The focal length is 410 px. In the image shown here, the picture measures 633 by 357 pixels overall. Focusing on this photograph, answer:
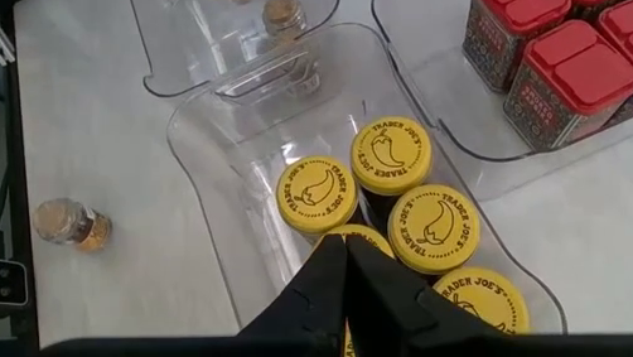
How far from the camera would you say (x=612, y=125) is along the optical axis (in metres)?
0.314

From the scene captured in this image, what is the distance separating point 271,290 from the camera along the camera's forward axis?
346 millimetres

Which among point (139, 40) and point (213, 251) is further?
point (139, 40)

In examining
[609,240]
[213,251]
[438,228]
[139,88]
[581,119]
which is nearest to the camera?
[438,228]

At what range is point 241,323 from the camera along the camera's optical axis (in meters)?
0.340

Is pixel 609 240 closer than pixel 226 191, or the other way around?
pixel 609 240

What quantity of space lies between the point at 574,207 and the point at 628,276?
2.37 inches

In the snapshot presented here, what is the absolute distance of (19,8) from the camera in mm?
564

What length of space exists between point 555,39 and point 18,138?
55.0 cm

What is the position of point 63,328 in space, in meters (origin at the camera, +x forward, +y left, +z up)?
(0.371, 0.234, -0.139)

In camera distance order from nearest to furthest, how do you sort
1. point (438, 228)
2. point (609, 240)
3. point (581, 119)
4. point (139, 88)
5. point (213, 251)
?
point (438, 228) → point (581, 119) → point (609, 240) → point (213, 251) → point (139, 88)

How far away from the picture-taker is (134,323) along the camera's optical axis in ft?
1.178

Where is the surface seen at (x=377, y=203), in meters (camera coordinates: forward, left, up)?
(0.267, -0.040, -0.016)

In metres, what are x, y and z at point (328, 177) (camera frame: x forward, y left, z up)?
(0.255, -0.007, 0.001)

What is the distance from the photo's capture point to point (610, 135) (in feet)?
1.114

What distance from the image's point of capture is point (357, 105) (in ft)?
1.303

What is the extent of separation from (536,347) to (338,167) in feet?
0.733

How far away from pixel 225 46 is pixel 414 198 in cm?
31.8

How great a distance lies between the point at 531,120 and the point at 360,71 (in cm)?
16.4

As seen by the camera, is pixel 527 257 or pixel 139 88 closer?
pixel 527 257

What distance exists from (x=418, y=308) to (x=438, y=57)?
0.376 metres

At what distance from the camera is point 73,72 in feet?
1.620

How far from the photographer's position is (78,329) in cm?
36.8
